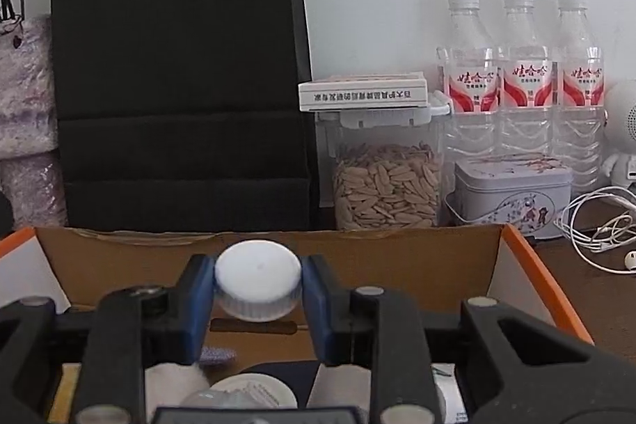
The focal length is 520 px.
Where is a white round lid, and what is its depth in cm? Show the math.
Pixel: (258, 275)
Endpoints: (258, 239), (258, 322)
Apparent span = 322 - 239 = 83 px
Physical span: about 2.1 cm
Depth = focal length * physical span / apparent span = 520 * 2.1 / 83 = 13.2 cm
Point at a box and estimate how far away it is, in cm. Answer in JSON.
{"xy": [525, 190], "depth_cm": 40.5}
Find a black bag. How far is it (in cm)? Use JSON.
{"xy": [181, 55], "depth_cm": 46.5}
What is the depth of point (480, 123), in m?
0.480
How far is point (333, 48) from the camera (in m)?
0.544
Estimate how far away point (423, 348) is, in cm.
7.4
